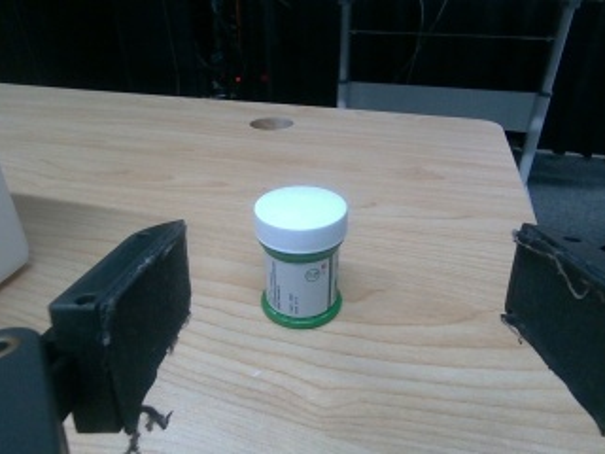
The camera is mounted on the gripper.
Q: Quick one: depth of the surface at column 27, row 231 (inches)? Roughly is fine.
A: approx. 10 in
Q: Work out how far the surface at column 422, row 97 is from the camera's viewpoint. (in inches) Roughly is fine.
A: approx. 56 in
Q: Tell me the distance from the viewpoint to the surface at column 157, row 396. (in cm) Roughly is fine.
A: approx. 16 cm
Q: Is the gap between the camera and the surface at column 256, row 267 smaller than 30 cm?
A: yes
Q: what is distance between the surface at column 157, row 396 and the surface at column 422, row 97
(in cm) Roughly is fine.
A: approx. 145 cm
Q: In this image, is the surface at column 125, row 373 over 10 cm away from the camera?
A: no
